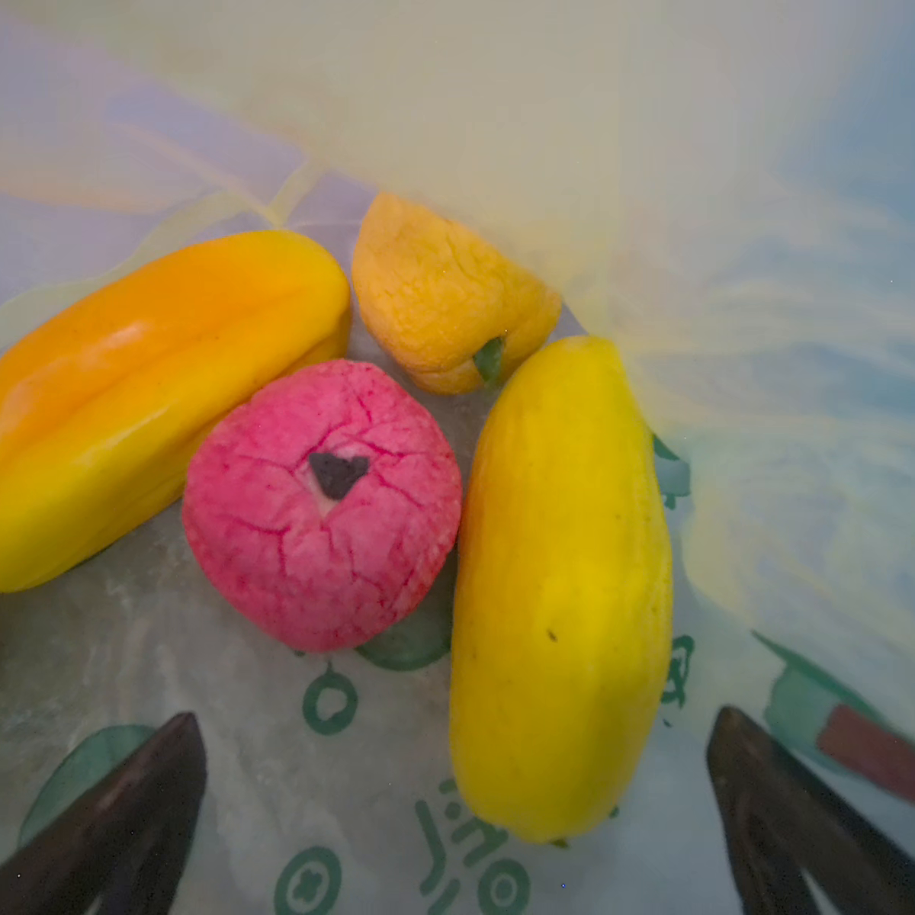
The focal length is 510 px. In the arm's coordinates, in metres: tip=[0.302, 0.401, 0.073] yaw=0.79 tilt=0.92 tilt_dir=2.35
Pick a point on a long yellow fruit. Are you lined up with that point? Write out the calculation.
Long yellow fruit: at (74, 433)
Where the gripper would land if it went straight down: (443, 733)
Gap right in the picture ≈ -0.091 m
Gap up in the picture ≈ 0.062 m
Picture right, in the arm's axes = (cos(yaw), sin(yaw)) = (cos(0.79), sin(0.79)) = (0.704, 0.710)
Picture up, in the arm's axes = (-sin(yaw), cos(yaw)) = (-0.710, 0.704)
Move = gap right × picture right + gap up × picture up = -0.091 × (0.704, 0.710) + 0.062 × (-0.710, 0.704) = (-0.108, -0.021) m
Goal = tip + move = (0.302, 0.401) + (-0.108, -0.021) = (0.194, 0.380) m
Distance to move = √((-0.108)² + (-0.021)²) = 0.110 m
Lined up (within 0.02 m)? 0.110 ≥ 0.02, so no
